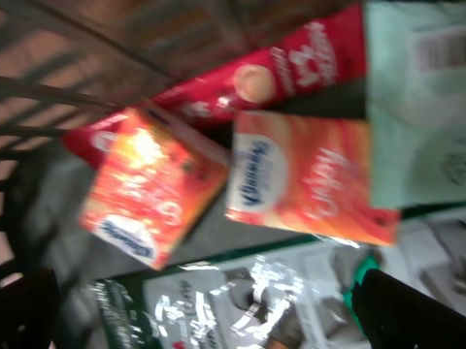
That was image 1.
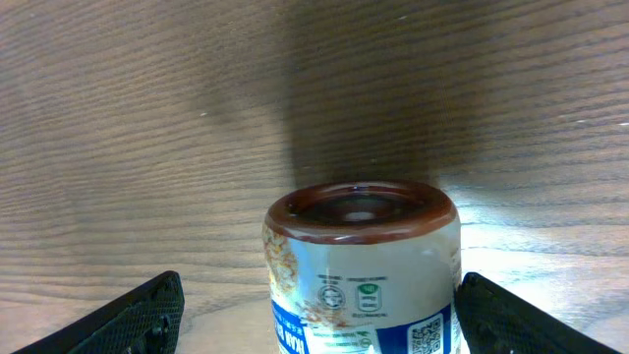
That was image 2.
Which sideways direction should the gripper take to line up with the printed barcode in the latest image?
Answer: Right.
